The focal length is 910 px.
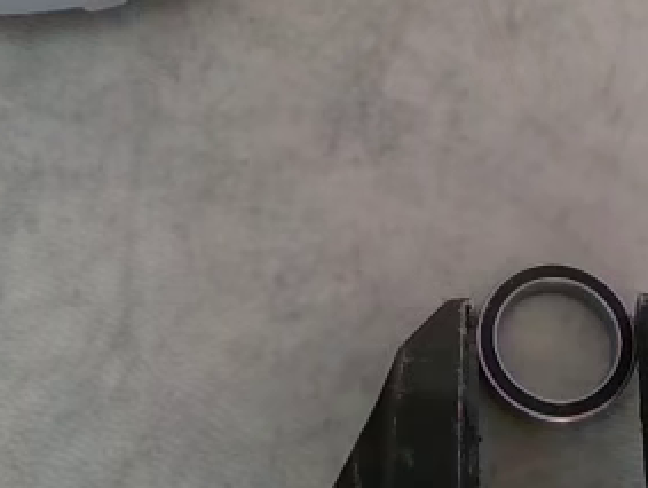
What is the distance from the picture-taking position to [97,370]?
0.110 metres

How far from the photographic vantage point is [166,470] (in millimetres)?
105

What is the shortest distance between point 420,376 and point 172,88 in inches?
2.49

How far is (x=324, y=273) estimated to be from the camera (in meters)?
0.115

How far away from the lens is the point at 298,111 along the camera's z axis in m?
0.126

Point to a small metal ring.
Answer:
(555,342)

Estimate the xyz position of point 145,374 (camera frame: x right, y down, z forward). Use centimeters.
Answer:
(-2.0, 1.5, 10.9)

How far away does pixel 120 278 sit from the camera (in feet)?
0.376

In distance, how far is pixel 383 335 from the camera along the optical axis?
0.112m

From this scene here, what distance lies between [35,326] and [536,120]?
0.231 feet

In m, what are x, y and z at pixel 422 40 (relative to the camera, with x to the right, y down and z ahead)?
(0.015, -0.030, 0.131)

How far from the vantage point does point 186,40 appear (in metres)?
0.130

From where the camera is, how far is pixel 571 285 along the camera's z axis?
105 millimetres

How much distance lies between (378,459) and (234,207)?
0.171 ft

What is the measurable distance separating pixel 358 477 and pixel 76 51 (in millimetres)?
80
